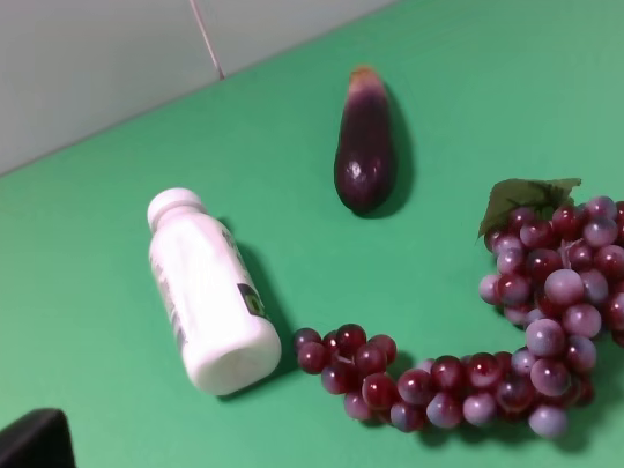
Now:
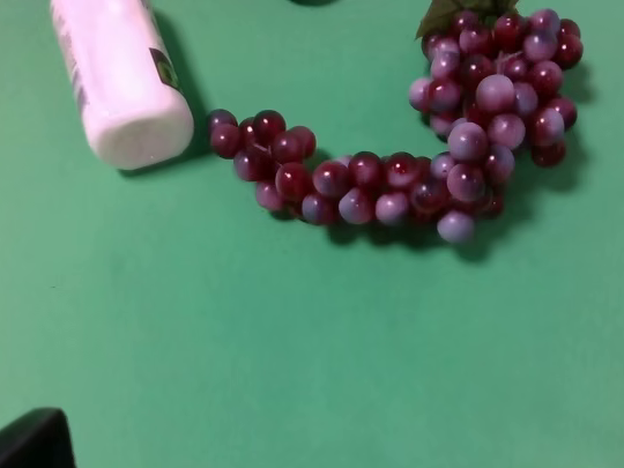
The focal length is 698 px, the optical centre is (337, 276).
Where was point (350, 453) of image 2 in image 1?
out of view
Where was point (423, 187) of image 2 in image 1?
[508, 386]
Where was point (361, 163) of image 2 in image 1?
[442, 368]
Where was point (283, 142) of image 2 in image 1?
[366, 354]
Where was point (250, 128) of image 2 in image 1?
[333, 342]
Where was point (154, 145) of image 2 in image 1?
[246, 370]
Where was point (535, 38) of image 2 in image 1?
[594, 226]
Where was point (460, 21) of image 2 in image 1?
[518, 217]
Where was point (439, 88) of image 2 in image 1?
[508, 284]
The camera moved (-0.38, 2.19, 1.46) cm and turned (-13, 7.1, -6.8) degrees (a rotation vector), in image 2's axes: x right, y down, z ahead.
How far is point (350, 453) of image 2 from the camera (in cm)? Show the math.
In image 1: out of view, so can't triangulate
Estimated depth ≈ 28.6 cm
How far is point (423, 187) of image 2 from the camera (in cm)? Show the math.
In image 1: (508, 386)
Lens distortion: small
With the camera's turn undone = (508, 386) rotated by (13, -7.1, 6.8) degrees = (413, 240)
Shift in y = 240 - 187 = 53 px
Pixels from centre = 240 - 276 = -36 px
Depth = (focal length * move down - pixels from centre * move ahead) / shift = (698 * 2.19 - (-36) * 1.46) / 53 = (1528.62 - (-52.56)) / 53 = 1581.18 / 53 = 29.8 cm
